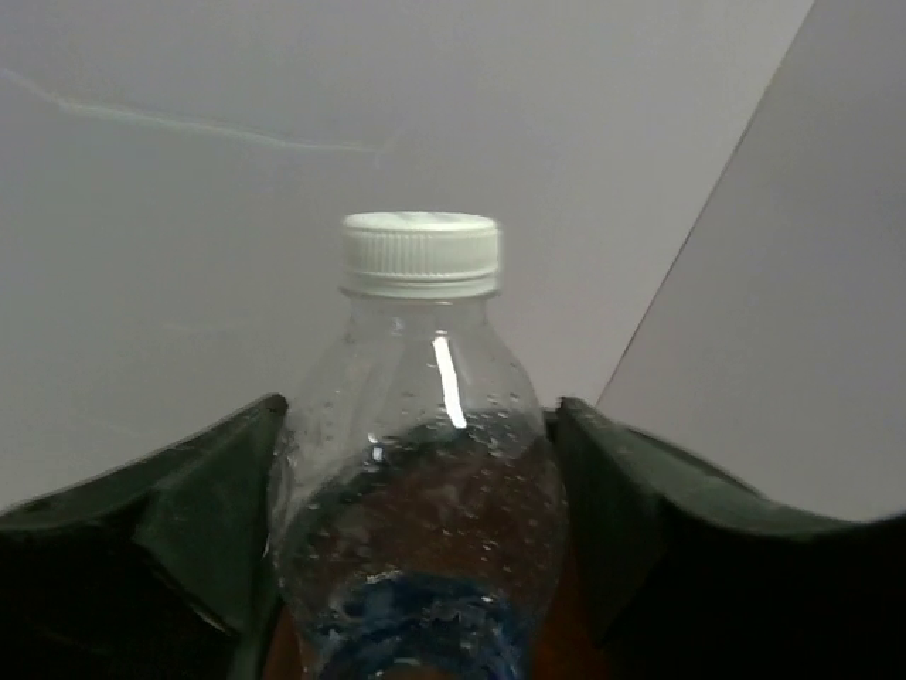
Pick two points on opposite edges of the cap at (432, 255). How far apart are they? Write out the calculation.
Real size ≈ 3.1 cm
Edge pixels: (343, 255), (499, 255)
Size in pixels = 499 − 343 = 156 px
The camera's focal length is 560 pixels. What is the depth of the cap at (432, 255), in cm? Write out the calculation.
Distance = focal length × real size ÷ size in pixels = 560 × 3.1 ÷ 156 = 11.1 cm
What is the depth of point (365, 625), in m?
0.110
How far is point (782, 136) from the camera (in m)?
0.331
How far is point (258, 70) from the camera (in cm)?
17.9
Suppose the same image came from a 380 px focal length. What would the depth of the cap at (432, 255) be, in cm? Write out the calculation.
Distance = focal length × real size ÷ size in pixels = 380 × 3.1 ÷ 156 = 7.6 cm
